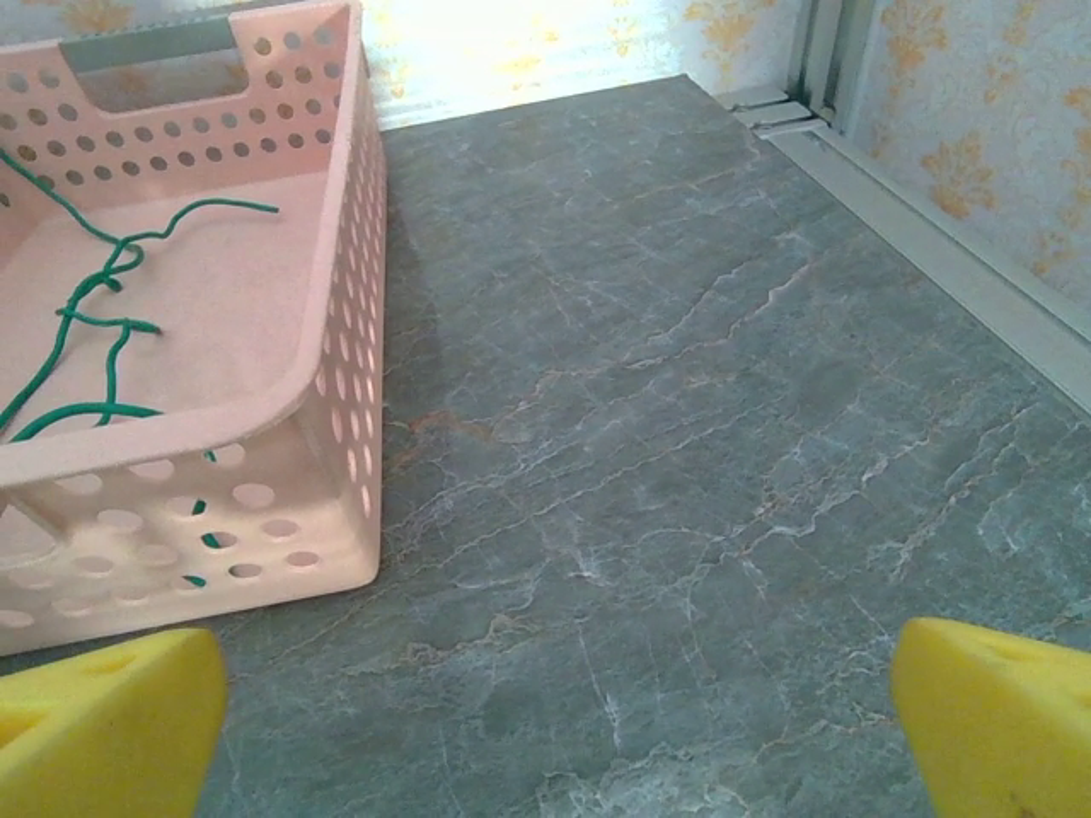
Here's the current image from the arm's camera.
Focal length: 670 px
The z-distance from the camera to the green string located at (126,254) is 12.8 in.
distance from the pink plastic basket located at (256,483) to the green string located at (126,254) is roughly 9.9 in
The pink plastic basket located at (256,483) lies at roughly 5.6 in from the camera.
